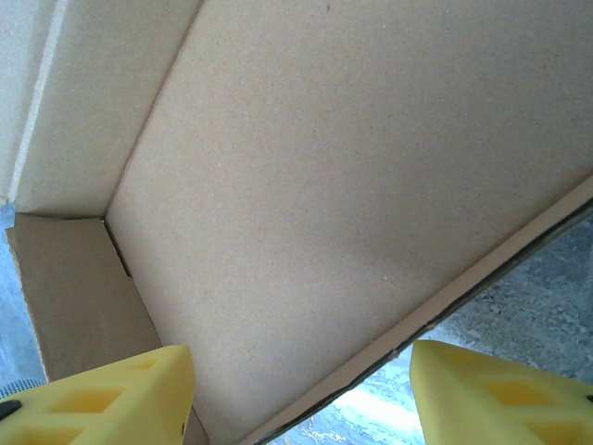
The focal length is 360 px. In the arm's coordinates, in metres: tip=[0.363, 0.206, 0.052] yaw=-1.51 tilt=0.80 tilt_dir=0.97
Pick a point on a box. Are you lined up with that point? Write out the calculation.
Box: at (334, 167)
Going straight down, the gripper lands at: (368, 328)
Gap right in the picture ≈ -0.011 m
Gap up in the picture ≈ 0.055 m
Picture right, in the arm's axes = (cos(yaw), sin(yaw)) = (cos(-1.51), sin(-1.51)) = (0.061, -0.998)
Picture up, in the arm's axes = (-sin(yaw), cos(yaw)) = (0.998, 0.061)
Move = gap right × picture right + gap up × picture up = -0.011 × (0.061, -0.998) + 0.055 × (0.998, 0.061) = (0.054, 0.014) m
New position = tip + move = (0.363, 0.206) + (0.054, 0.014) = (0.417, 0.220) m
Distance to move = √(0.054² + 0.014²) = 0.056 m
Lined up (within 0.02 m)? 0.056 ≥ 0.02, so no
